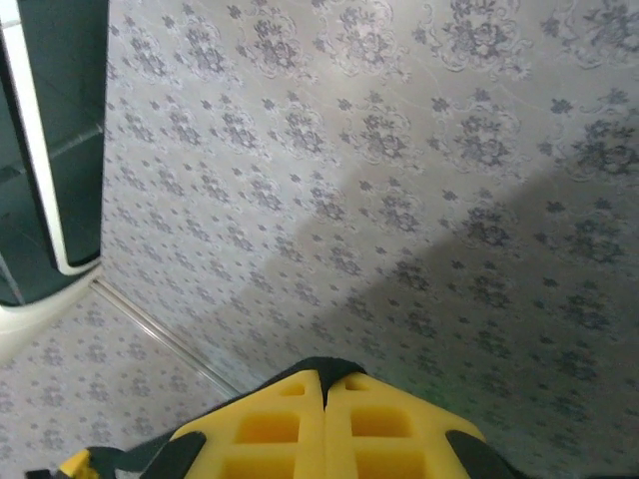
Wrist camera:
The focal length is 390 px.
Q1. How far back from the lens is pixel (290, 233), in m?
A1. Around 0.513m

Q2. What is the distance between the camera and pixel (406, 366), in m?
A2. Around 0.579m

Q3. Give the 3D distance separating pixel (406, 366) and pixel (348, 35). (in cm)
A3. Around 45.5cm

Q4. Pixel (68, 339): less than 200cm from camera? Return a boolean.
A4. True

